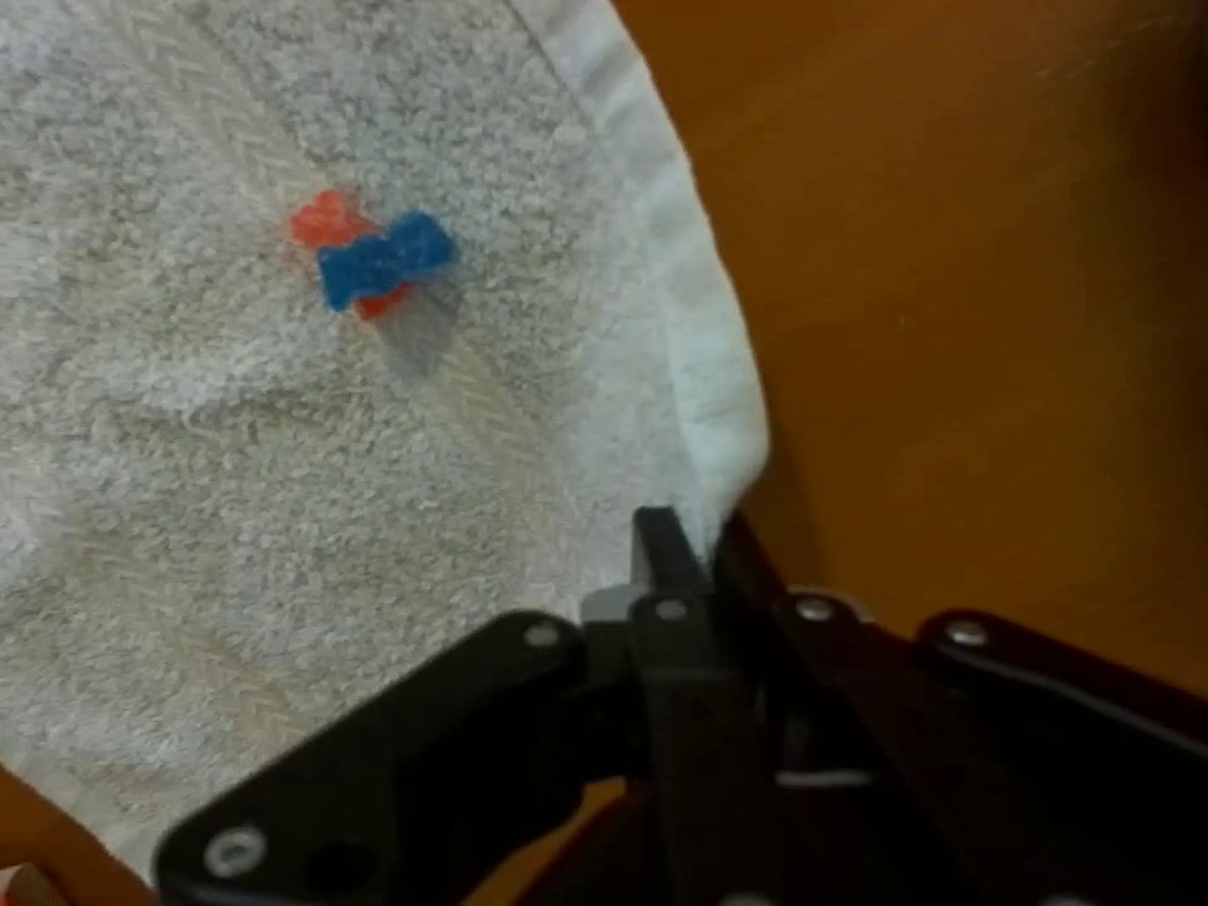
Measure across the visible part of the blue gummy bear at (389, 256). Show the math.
Physical size ≈ 2.7 cm
Edge pixels: (322, 284), (446, 233)
Size in pixels = sqrt((446 - 322)^2 + (284 - 233)^2) = 134 px
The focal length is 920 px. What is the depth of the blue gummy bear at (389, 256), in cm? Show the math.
Distance = focal length * physical size / size in pixels = 920 * 2.7 / 134 = 18.5 cm
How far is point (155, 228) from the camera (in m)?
0.190
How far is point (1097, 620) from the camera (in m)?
0.219
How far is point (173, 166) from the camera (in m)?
0.186
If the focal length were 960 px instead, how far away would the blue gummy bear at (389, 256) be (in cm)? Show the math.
Distance = focal length * physical size / size in pixels = 960 * 2.7 / 134 = 19.3 cm
